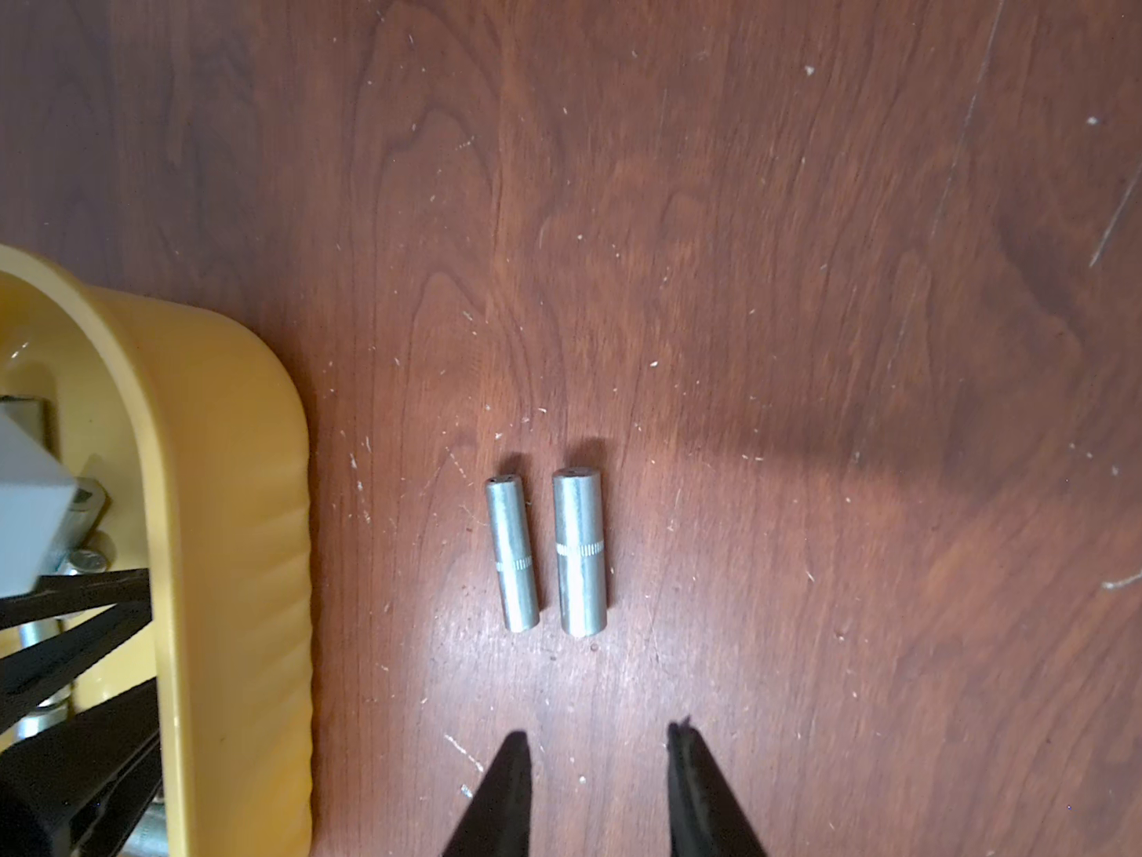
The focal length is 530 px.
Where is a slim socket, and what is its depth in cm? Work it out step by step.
Position in the image: (503, 488)
Edge pixels: (502, 476), (523, 631)
Apparent size = √((523 − 502)² + (631 − 476)²) = 156 px
True size ≈ 4.7 cm
Distance = focal length × true size ÷ apparent size = 530 × 4.7 ÷ 156 = 16.0 cm
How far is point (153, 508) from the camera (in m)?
0.126
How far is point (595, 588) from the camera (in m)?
0.160
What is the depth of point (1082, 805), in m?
0.151
